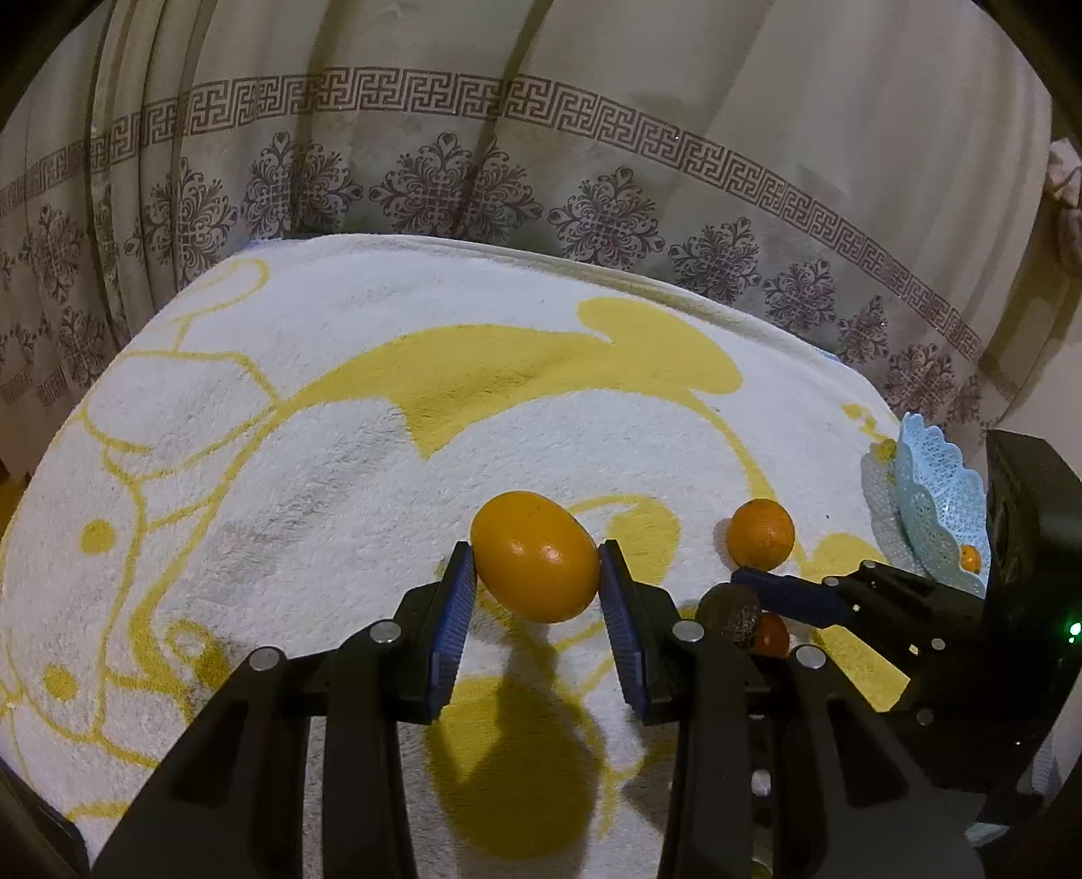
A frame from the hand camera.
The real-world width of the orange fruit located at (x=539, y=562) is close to 4.3 cm.
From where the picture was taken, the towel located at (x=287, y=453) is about 16.6 cm away.
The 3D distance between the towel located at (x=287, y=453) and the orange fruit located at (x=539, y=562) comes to 13.0 cm.
